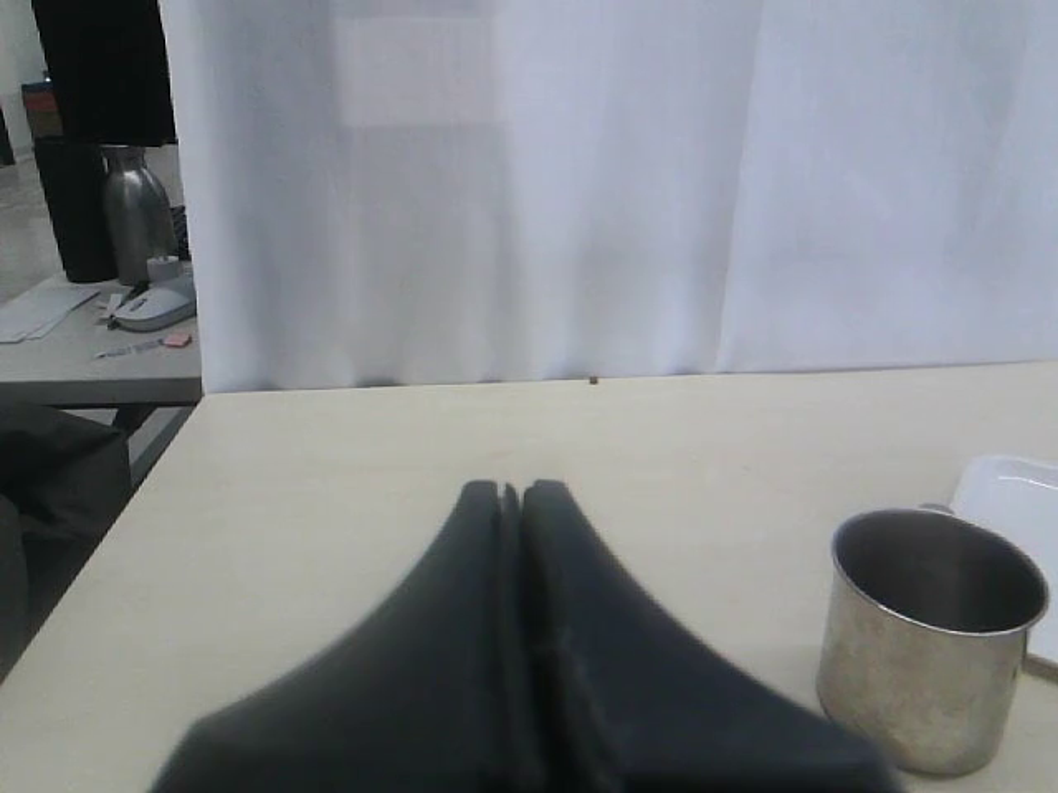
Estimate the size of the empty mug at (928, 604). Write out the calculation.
True size ≈ 10.3 cm
Edge pixels: (880, 747), (958, 519)
Size in the image = √((958 − 880)² + (747 − 519)²) = 241 px
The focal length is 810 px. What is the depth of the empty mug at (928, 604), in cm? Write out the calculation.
Depth = focal length × true size / size in the image = 810 × 10.3 / 241 = 34.6 cm
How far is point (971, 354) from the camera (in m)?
0.700
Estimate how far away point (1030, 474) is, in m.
0.540
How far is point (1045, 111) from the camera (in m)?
0.623
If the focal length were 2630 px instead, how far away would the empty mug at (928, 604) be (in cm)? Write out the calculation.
Depth = focal length × true size / size in the image = 2630 × 10.3 / 241 = 112.4 cm
